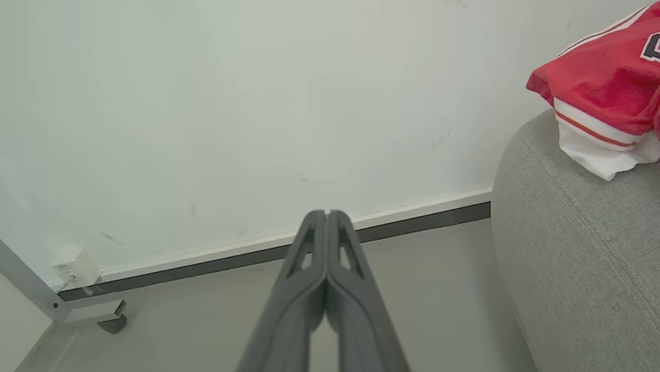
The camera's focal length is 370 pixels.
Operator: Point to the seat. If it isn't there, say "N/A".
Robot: <646, 288>
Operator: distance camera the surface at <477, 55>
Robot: The surface at <477, 55> sits about 600 millimetres away.
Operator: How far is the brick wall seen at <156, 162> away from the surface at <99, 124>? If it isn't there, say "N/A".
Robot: N/A
